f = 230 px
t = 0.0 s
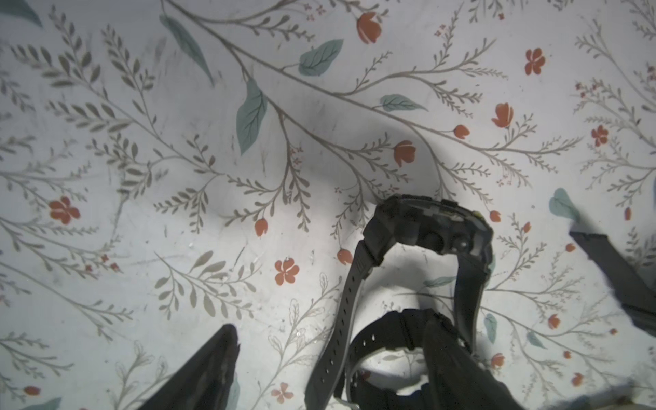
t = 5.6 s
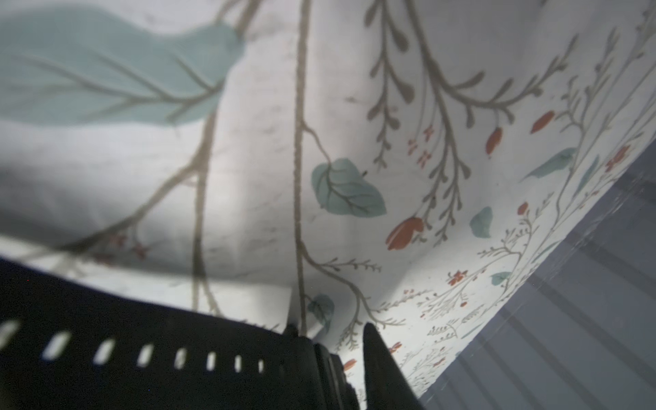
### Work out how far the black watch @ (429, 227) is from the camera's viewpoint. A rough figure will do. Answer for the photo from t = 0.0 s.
11 centimeters.

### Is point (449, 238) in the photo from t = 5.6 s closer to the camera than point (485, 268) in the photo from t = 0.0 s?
Yes.

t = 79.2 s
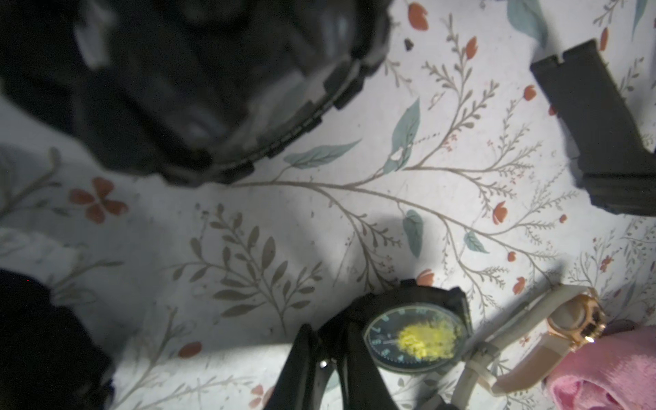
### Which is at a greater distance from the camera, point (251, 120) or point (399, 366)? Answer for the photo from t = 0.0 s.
Point (399, 366).

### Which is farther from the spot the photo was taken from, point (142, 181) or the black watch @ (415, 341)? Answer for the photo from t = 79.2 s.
The black watch @ (415, 341).

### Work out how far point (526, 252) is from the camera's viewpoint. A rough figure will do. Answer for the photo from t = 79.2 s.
14 centimeters.

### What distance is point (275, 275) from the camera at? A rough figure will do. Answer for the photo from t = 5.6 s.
7 centimeters.

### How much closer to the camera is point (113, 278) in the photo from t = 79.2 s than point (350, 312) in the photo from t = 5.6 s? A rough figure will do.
4 centimeters.

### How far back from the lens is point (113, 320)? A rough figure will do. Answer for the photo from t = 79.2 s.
7 centimeters.

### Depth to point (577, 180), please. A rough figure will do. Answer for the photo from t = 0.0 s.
17 centimeters.

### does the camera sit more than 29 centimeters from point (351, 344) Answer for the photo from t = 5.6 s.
No.

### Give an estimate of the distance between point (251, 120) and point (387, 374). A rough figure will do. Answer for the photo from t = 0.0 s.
19 centimeters.

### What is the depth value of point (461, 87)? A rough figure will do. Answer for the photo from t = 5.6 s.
6 centimeters.

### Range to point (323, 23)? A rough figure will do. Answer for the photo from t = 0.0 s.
14 centimeters.

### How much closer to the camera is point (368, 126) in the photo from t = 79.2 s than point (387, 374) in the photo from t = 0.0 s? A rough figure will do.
8 centimeters.

